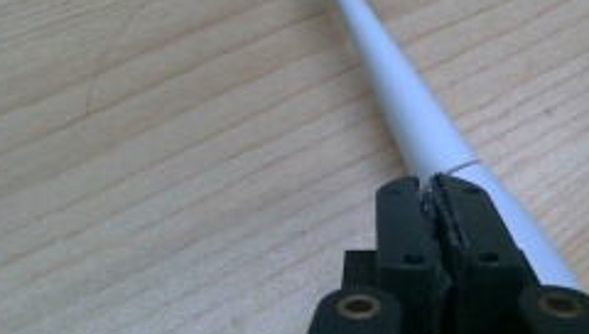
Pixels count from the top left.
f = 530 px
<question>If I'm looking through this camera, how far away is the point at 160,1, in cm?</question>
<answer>about 15.4 centimeters</answer>
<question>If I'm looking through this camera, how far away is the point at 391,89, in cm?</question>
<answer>about 11.7 centimeters</answer>
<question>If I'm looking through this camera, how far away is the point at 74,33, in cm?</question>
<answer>about 15.1 centimeters</answer>
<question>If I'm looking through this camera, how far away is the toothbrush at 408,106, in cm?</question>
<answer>about 10.8 centimeters</answer>
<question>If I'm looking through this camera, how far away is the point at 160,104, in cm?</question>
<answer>about 14.1 centimeters</answer>
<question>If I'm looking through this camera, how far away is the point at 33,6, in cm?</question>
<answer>about 15.5 centimeters</answer>
